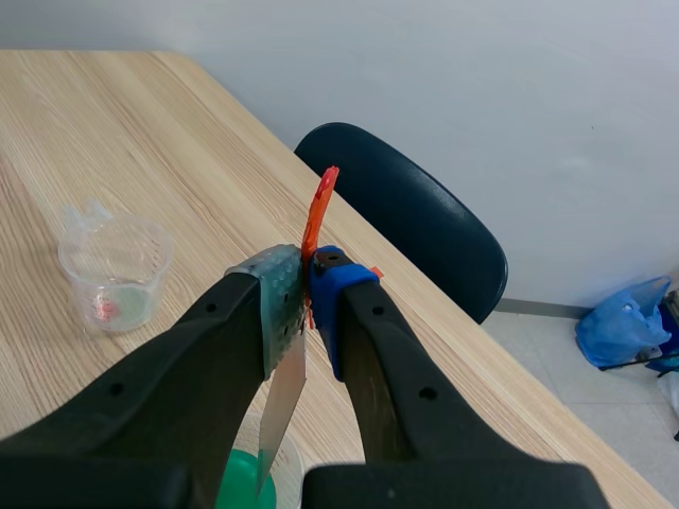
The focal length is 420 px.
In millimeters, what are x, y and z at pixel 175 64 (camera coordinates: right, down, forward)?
(-340, -377, 823)

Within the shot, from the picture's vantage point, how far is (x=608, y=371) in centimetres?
176.7

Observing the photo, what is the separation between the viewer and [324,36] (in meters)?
0.88

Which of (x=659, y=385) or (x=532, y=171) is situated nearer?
(x=532, y=171)

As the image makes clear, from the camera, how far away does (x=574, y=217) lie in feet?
4.59

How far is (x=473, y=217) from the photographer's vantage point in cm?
65.2

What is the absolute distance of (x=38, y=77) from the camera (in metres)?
0.65

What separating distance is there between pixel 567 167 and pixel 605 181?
0.17 m

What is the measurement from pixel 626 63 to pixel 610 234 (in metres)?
0.68

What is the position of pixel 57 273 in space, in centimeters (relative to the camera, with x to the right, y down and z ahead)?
(-30.2, 2.2, 43.1)

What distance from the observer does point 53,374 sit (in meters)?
0.36

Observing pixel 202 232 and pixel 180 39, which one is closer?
pixel 202 232

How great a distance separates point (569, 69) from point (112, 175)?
1.03 meters

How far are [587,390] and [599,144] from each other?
1.01 m

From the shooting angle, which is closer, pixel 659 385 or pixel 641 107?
pixel 641 107

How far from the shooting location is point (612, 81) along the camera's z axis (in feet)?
3.44

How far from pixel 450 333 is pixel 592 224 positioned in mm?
1148

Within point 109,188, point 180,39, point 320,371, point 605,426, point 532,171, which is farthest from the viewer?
point 605,426

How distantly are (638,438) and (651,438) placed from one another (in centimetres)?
7.6

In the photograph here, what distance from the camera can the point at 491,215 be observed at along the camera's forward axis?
1337mm

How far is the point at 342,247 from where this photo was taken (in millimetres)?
611

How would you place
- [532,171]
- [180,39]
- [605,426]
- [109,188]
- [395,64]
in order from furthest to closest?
1. [605,426]
2. [532,171]
3. [395,64]
4. [180,39]
5. [109,188]

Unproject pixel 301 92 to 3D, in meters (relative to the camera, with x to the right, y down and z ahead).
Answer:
(-0.101, -0.369, 0.958)
